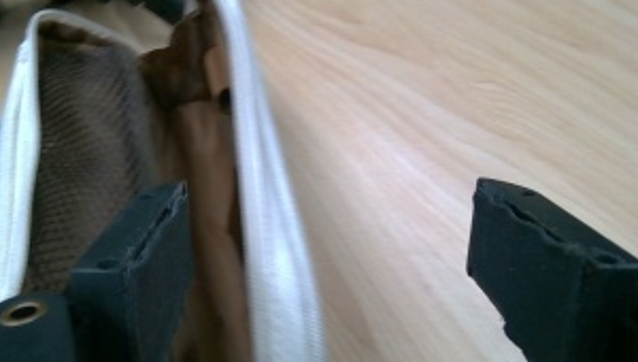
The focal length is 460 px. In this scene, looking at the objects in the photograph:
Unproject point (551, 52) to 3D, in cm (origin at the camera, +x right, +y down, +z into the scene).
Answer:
(15.4, -8.6, 31.4)

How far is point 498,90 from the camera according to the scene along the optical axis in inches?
11.62

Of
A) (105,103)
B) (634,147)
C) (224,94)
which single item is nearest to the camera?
(224,94)

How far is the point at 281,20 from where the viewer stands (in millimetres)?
347

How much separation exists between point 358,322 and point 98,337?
160mm

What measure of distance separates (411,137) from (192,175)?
0.13 meters

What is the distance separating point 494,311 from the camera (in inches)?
8.39

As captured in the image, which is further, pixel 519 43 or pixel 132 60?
pixel 519 43

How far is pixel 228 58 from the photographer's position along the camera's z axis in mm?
166

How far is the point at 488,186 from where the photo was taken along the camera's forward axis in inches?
3.79

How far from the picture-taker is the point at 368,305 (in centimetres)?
21.7

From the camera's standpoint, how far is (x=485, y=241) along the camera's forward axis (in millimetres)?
93

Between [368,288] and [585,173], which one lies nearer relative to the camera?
[368,288]

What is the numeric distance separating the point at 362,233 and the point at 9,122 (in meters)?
0.17

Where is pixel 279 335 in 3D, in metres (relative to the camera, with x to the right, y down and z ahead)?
(-0.009, 0.036, 0.109)

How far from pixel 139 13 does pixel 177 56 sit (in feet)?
0.45

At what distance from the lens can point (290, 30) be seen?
338 millimetres

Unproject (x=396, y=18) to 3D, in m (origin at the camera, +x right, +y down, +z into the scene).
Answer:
(0.057, -0.120, 0.342)

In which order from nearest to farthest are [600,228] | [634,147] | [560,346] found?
[560,346]
[600,228]
[634,147]

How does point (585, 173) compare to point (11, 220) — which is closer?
point (11, 220)

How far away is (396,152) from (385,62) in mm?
78

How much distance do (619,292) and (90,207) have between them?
0.557 feet

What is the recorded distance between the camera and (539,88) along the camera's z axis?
295mm
